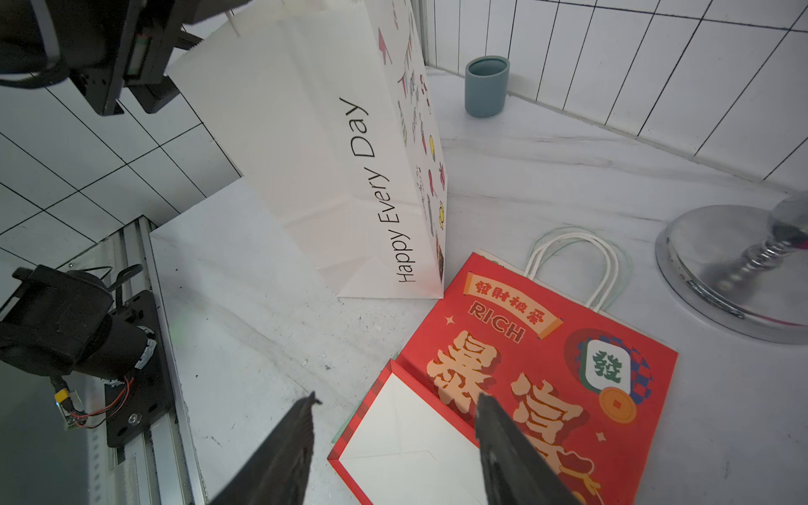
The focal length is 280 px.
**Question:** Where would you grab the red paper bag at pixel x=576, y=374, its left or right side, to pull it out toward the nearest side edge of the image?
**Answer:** Right.

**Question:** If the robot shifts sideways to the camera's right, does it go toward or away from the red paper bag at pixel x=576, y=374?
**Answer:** Toward.

